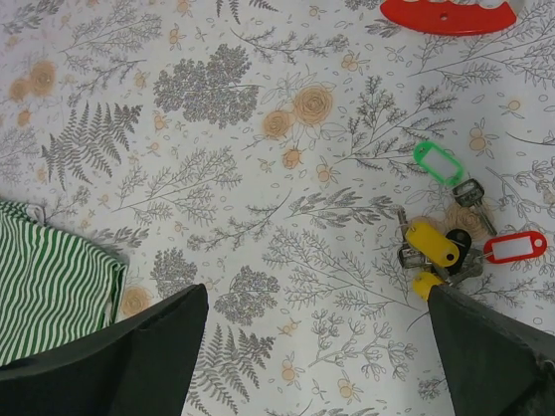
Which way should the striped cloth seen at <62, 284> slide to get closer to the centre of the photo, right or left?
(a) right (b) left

a

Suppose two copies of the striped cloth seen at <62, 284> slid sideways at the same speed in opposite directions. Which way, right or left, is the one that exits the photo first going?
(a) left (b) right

a

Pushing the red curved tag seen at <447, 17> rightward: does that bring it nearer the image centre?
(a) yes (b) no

b

